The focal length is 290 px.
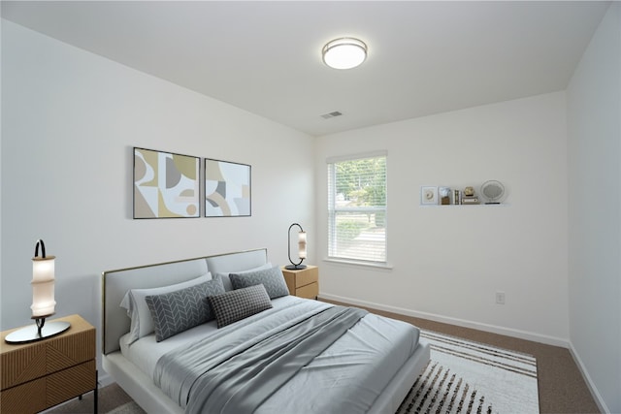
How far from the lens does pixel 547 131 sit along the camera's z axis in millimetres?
3207

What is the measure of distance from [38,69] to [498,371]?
442cm

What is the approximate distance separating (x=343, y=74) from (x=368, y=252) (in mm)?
2673

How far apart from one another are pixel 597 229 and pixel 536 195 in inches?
47.1

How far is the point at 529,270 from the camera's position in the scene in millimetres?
3305

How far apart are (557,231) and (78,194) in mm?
4586

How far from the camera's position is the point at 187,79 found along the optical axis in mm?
2844

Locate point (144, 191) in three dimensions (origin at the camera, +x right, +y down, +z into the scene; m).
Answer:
(-1.53, -0.14, 2.70)

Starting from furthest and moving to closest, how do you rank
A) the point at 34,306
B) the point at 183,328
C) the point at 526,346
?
the point at 526,346 > the point at 183,328 > the point at 34,306

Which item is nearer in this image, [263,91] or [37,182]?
[37,182]

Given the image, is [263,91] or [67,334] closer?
[67,334]

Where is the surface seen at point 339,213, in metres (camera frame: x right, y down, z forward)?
(0.47, 0.11, 4.81)

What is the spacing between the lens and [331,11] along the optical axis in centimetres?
190

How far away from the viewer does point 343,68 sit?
2422 mm

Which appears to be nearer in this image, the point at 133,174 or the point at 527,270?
the point at 133,174

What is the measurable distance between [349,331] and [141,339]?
1583 millimetres

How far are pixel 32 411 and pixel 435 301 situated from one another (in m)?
3.92

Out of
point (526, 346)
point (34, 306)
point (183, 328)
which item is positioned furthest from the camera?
point (526, 346)

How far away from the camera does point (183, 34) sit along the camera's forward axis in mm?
2146

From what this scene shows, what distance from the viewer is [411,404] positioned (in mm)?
2164

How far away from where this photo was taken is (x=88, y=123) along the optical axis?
2.38 meters

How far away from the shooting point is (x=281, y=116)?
395 centimetres

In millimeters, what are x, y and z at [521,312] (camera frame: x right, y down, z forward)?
(2399, 1202, 3340)
